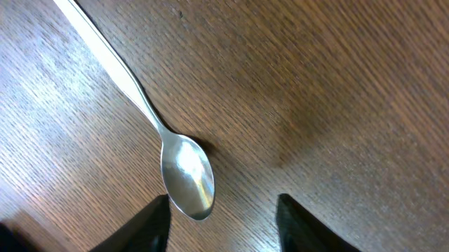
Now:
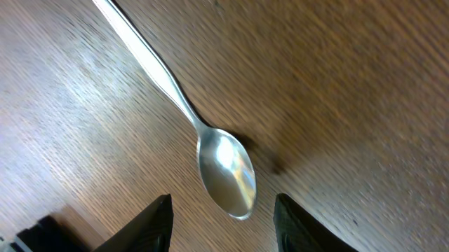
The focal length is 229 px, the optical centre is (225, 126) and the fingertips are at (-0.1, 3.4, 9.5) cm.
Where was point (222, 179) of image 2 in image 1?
[183, 183]
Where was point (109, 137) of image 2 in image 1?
[69, 140]
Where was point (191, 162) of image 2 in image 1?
[155, 165]
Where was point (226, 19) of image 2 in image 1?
[190, 30]
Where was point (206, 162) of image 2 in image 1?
[169, 166]
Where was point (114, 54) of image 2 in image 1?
[77, 56]
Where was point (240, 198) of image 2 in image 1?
[199, 201]
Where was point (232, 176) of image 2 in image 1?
[193, 180]
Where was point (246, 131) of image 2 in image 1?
[208, 137]
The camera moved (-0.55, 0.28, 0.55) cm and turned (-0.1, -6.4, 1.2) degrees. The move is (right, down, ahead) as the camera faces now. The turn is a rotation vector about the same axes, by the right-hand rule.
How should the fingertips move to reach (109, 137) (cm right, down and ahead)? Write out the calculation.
In image 1: (69, 140)
Lens distortion: small
Corrected for the turn = (69, 140) rotated by (0.1, 6.4, -1.2) degrees = (104, 141)
Shift in x = 104 - 109 = -5 px, too small to triangulate
Depth ~ 12.9 cm
Right of the camera = (x - centre x) * depth / focal length = (109 - 225) * 12.9 / 229 = -6.5 cm
Down from the camera = (y - centre y) * depth / focal length = (137 - 126) * 12.9 / 229 = 0.6 cm
Offset = (right, down, depth) - fingertips = (-6.5, 0.6, 12.9) - (-0.1, 3.4, 9.5) = (-6.4, -2.8, 3.4) cm
If I closed now, would that point be between the fingertips? no
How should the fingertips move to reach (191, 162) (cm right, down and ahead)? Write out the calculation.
In image 1: (155, 165)
Lens distortion: small
Corrected for the turn = (155, 165) rotated by (0.1, 6.4, -1.2) degrees = (183, 165)
Shift in x = 183 - 191 = -8 px, too small to triangulate
Depth ~ 11.9 cm
Right of the camera = (x - centre x) * depth / focal length = (191 - 225) * 11.9 / 229 = -1.8 cm
Down from the camera = (y - centre y) * depth / focal length = (162 - 126) * 11.9 / 229 = 1.9 cm
Offset = (right, down, depth) - fingertips = (-1.8, 1.9, 11.9) - (-0.1, 3.4, 9.5) = (-1.7, -1.5, 2.4) cm
If I closed now, would that point be between the fingertips? no
